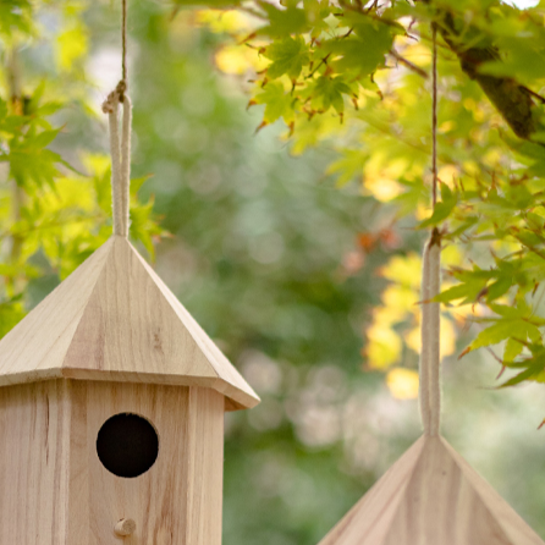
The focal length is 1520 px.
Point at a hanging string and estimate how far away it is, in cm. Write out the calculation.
Location: (428, 306)
Edges: (428, 434), (435, 27)
Span in the image = √((435 - 428)² + (434 - 27)²) = 407 px
Physical span ≈ 20.4 cm
Distance = focal length · physical span / span in the image = 1520 · 20.4 / 407 = 76.2 cm
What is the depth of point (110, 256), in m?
0.85
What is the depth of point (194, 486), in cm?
84.4
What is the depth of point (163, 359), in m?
0.81
